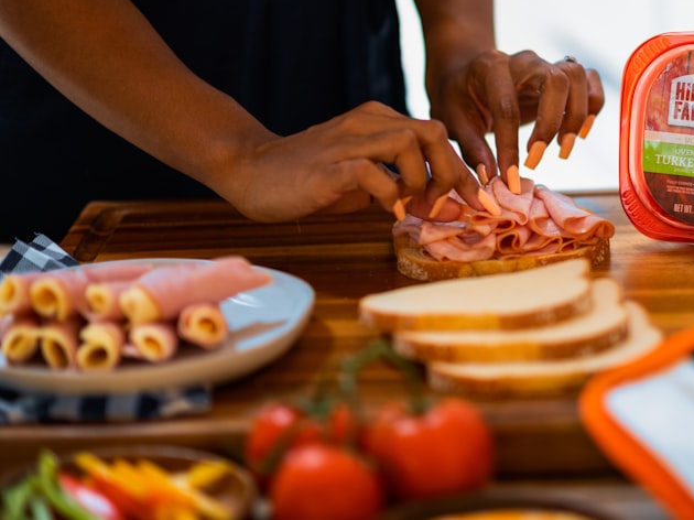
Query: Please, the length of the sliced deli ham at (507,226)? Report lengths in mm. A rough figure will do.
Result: About 138mm
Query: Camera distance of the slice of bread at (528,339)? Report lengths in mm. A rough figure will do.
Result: About 939mm
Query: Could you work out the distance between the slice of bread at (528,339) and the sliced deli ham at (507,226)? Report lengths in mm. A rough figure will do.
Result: About 207mm
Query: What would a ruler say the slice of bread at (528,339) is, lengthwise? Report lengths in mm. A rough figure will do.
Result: About 122mm
